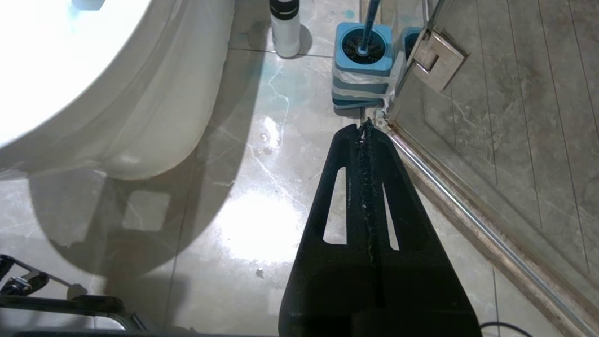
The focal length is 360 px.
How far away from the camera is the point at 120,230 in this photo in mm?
707

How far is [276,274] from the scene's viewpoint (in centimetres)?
67.4

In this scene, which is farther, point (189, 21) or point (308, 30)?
point (308, 30)

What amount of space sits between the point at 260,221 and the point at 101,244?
0.295 meters

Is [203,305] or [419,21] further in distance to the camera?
[203,305]

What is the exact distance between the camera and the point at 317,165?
73.1cm

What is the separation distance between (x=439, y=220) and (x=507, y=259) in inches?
5.24

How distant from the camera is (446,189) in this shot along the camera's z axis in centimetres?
66.6

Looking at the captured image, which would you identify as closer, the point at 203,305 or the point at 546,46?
the point at 546,46

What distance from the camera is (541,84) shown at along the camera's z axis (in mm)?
397

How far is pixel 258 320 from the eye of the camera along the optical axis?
65.3 centimetres

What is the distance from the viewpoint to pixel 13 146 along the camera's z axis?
1.078 feet

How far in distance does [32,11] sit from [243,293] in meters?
0.554

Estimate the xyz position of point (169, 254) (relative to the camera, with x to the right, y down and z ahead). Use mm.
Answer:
(-241, 157, 691)

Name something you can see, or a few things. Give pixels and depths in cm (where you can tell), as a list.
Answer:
- holder [362, 66]: 61.1 cm
- white bottle [283, 8]: 65.4 cm
- metal hinge [436, 58]: 47.5 cm
- glass door [519, 117]

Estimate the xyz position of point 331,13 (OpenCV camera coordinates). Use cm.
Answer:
(7.3, -36.9, 84.2)

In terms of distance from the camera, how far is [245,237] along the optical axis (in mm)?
697

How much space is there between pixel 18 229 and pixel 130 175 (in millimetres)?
225
